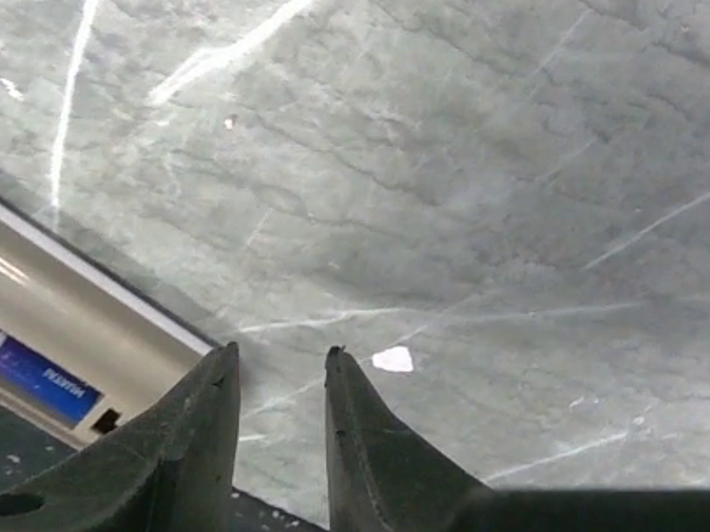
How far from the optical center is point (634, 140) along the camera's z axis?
0.462 feet

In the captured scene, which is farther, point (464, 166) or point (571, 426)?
point (571, 426)

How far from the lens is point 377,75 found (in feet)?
0.458

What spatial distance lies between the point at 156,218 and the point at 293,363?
0.050 m

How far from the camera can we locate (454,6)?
130 millimetres

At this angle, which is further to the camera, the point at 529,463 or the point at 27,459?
the point at 27,459

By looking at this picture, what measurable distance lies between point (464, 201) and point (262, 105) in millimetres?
44

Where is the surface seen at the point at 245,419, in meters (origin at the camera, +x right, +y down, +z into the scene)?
(-0.030, 0.041, 0.202)

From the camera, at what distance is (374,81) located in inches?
5.52

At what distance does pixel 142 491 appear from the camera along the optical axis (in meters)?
0.077

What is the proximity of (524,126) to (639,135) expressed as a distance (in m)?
0.020

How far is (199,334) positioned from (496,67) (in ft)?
0.306

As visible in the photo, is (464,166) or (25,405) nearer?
(464,166)

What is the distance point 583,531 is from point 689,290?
13.9cm

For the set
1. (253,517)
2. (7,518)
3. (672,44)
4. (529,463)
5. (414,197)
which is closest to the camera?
(7,518)

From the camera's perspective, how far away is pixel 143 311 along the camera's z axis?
0.563 feet

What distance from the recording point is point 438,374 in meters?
0.182

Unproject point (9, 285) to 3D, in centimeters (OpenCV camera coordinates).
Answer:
(-7.4, 0.4, 15.8)

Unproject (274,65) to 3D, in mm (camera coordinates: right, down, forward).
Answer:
(-15, -37, 141)

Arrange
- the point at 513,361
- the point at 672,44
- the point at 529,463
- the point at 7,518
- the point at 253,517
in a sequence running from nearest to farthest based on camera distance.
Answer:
the point at 7,518 → the point at 672,44 → the point at 513,361 → the point at 529,463 → the point at 253,517

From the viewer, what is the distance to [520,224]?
0.155m

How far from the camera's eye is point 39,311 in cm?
16.0
